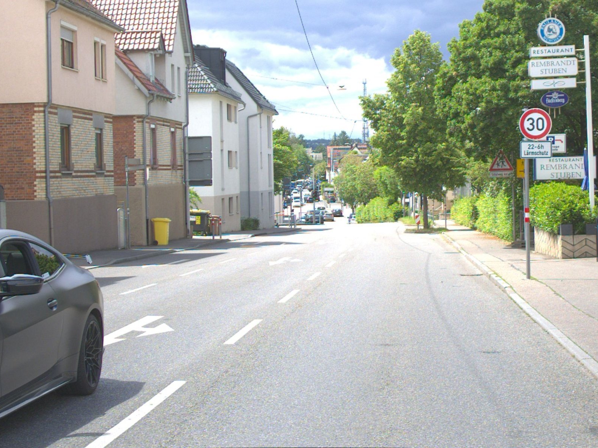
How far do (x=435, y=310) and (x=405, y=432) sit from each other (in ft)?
33.5

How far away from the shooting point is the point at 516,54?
4029 cm

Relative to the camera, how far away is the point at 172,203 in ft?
174

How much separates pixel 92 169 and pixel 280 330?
2539cm

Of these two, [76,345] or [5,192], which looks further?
[5,192]

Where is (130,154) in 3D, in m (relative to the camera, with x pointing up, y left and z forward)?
(2.71, 6.56, 49.99)

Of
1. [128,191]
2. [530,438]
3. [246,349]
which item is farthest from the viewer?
[128,191]

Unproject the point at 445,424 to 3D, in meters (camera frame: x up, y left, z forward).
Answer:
(-1.44, -1.06, 9.27)

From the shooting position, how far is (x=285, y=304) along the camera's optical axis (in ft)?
66.7

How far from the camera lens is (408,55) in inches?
2816

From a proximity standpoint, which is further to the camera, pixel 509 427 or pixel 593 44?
pixel 593 44

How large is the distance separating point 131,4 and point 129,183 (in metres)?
9.59

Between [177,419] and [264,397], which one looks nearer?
[177,419]

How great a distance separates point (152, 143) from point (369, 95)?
24.9m

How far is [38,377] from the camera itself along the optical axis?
9.00m

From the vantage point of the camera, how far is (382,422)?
30.7 feet

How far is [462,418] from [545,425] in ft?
2.09

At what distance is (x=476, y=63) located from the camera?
4156 centimetres

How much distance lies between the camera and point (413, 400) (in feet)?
34.4

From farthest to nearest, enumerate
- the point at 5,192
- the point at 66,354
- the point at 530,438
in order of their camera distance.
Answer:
the point at 5,192 → the point at 66,354 → the point at 530,438

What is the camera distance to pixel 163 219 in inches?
2004

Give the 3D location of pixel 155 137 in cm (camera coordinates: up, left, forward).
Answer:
(334, 560, 5000)

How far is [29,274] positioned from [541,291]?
1286 cm
